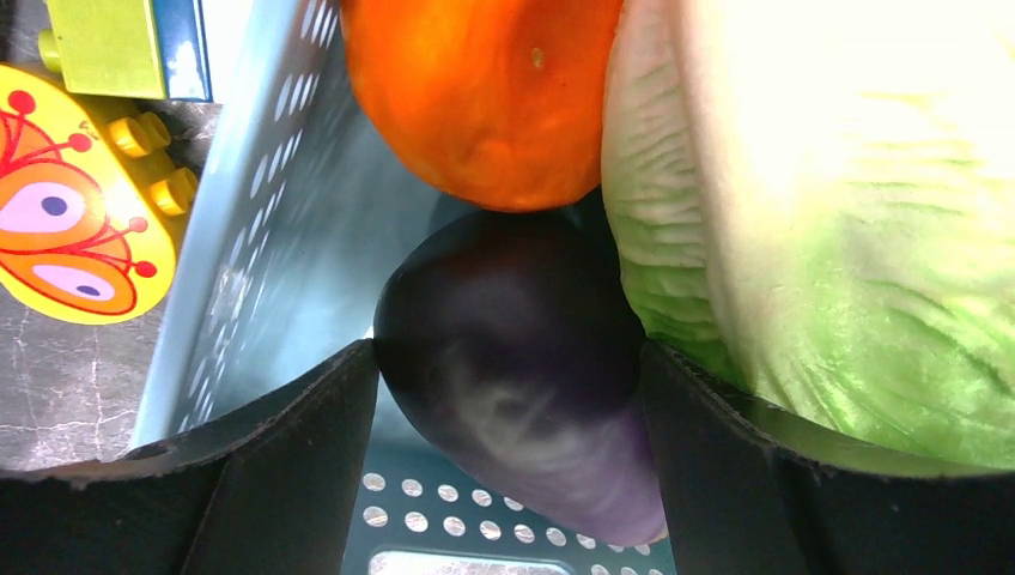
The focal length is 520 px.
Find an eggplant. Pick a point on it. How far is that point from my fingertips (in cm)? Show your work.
Where the fingertips would meet: pixel (509, 353), depth: about 14.9 cm
Eggplant: pixel (509, 334), depth: about 13.0 cm
Ahead = object depth - fingertip depth = 13.0 - 14.9 = -1.9 cm
Right of the fingertips: about 0.0 cm
Down from the fingertips: about -0.7 cm
Total distance = sqrt(ahead^2 + right^2 + down^2) = sqrt((-1.9)^2 + 0.0^2 + (-0.7)^2) = 2.0 cm
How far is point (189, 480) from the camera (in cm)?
6.2
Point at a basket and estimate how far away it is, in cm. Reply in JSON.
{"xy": [315, 215], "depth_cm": 16.7}
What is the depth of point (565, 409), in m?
0.132
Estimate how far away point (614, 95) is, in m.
0.113
